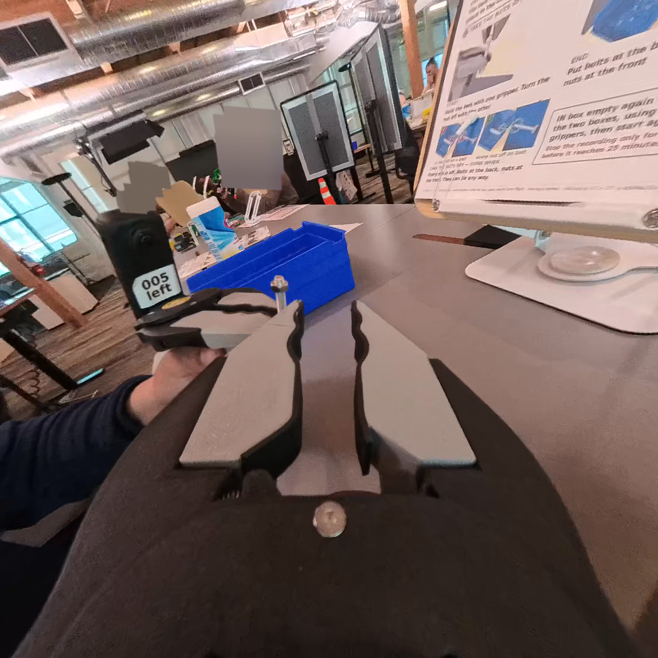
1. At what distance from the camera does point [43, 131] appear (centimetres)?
428.4 centimetres
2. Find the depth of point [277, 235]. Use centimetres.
59.8 centimetres
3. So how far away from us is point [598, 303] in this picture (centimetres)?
28.0 centimetres
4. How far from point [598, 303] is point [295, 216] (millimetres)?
1171 millimetres
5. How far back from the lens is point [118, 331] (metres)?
3.510 metres
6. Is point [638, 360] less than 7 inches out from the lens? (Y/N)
N
